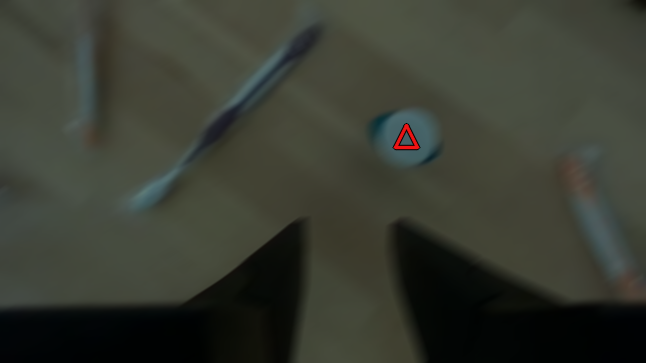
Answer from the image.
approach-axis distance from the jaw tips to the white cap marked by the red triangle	3.5 centimeters
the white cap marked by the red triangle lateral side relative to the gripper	Right
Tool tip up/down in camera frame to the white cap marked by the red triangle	Up
